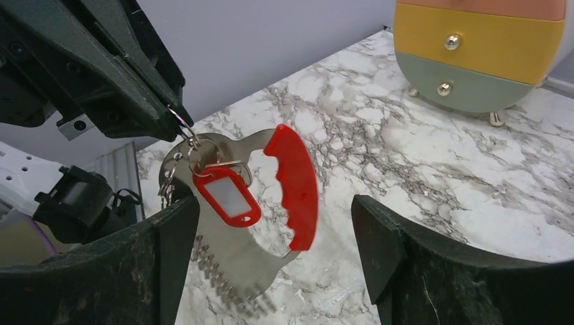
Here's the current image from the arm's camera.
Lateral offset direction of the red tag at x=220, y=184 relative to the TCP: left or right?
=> Left.
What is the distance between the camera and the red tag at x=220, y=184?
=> 5.6in.
